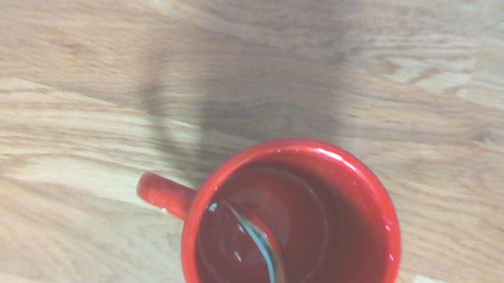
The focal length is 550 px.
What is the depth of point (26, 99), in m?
0.278
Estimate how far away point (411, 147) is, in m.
0.295
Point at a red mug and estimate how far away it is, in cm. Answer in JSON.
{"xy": [327, 209], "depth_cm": 27.2}
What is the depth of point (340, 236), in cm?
26.4
